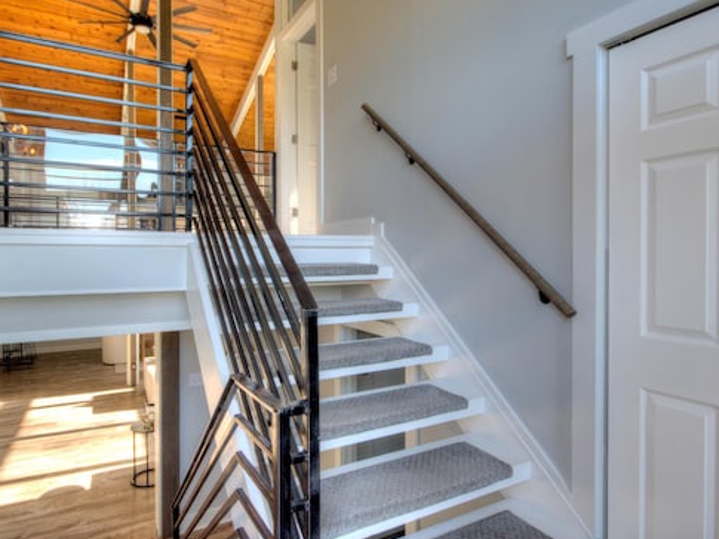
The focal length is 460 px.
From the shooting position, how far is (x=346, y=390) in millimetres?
3431

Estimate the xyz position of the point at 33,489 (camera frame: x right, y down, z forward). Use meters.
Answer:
(-3.42, 2.30, 4.59)

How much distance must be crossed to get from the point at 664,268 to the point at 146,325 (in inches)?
93.8

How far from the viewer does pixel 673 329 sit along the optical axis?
64.6 inches

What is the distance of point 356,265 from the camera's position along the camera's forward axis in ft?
9.25

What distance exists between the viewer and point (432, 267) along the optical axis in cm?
264

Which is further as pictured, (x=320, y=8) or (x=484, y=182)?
(x=320, y=8)

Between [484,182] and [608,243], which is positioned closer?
[608,243]

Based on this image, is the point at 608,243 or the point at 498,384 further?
the point at 498,384

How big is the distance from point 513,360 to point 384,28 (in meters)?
2.30

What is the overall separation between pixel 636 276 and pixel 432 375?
3.73 feet

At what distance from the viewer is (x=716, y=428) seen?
1534 mm

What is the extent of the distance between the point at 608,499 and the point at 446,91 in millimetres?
2042

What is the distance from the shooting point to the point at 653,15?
161cm

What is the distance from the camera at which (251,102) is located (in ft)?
27.4

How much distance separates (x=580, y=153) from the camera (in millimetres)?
1840

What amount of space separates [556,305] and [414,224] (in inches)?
43.1

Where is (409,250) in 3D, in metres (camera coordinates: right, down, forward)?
(0.30, -0.12, 2.84)

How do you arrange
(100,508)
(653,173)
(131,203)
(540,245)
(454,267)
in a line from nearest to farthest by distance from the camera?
(653,173)
(540,245)
(454,267)
(131,203)
(100,508)

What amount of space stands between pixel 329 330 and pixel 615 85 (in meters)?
2.44

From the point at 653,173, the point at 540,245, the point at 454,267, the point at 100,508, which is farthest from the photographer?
the point at 100,508

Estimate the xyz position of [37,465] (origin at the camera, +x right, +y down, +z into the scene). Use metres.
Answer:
(-3.71, 2.26, 5.05)

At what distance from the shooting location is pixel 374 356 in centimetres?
226
